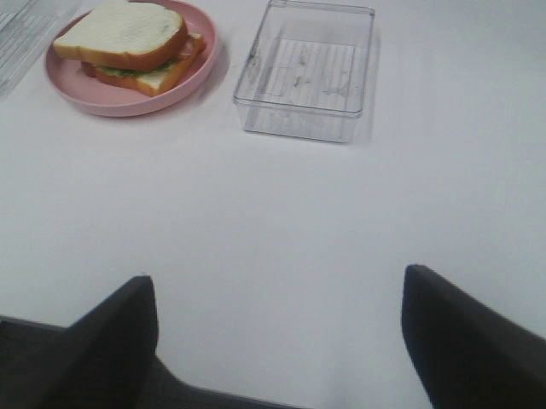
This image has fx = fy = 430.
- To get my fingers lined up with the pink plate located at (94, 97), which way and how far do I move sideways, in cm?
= left: 19.7
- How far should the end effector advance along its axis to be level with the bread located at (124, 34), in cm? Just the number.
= 40.9
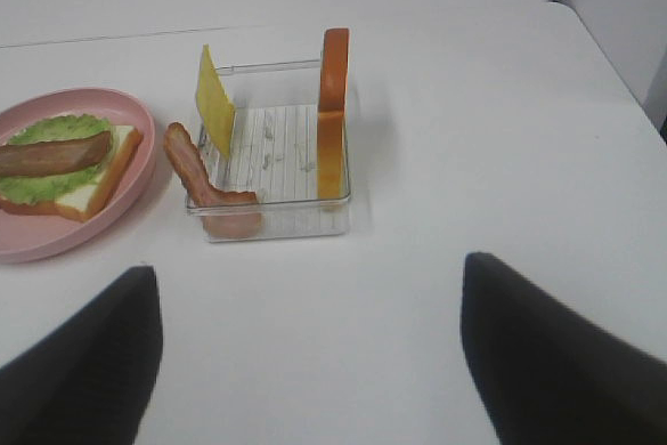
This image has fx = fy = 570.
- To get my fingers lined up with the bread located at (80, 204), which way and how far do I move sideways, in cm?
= left: 18.3
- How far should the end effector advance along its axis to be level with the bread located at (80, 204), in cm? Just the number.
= 34.3
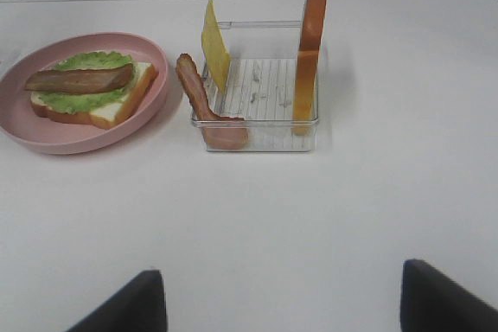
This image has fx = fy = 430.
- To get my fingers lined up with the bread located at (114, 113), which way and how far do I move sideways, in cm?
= left: 17.3
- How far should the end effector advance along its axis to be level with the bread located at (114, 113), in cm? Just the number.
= 38.3
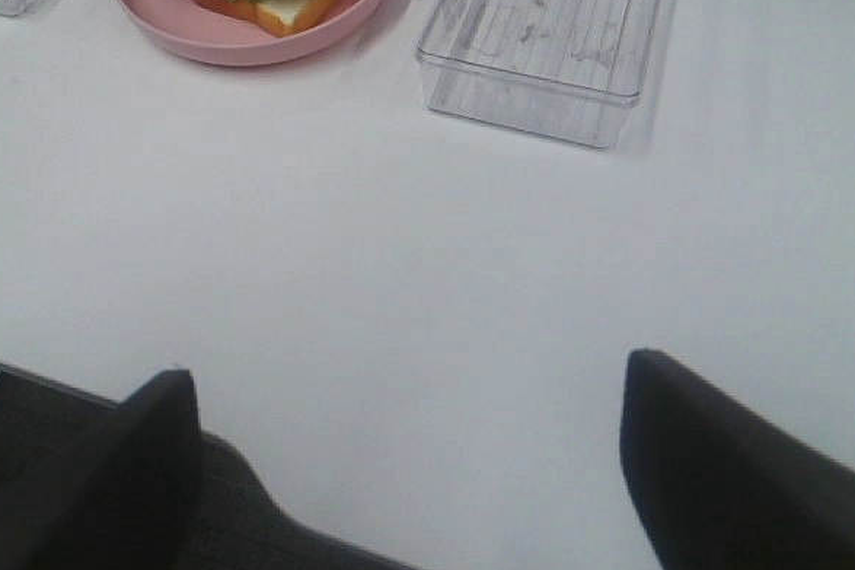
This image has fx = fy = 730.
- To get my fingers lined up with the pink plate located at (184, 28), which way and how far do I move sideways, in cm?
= left: 14.0
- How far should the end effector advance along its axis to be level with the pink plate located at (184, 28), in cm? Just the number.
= 42.0
